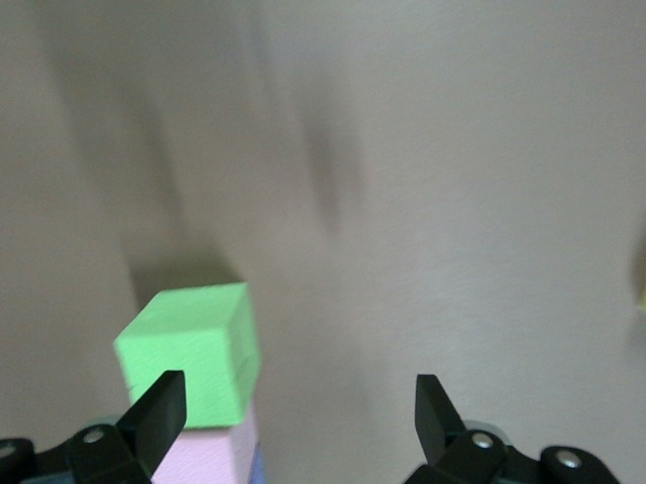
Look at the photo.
If you measured from the camera, how much farther would the spot at pixel (x=319, y=464) be than the spot at pixel (x=145, y=118)?

6.6cm

If you measured from the camera, how much farther would the spot at pixel (x=33, y=274) be than the spot at pixel (x=460, y=114)?

3.5cm

If you measured from the camera, how much farther would the spot at pixel (x=547, y=299) be than the spot at pixel (x=623, y=31)?

4.4cm

Along the viewing direction, how far away is the spot at pixel (x=365, y=382)?

27.3cm

Distance between the spot at pixel (x=145, y=118) and the spot at pixel (x=547, y=299) please

27.3cm

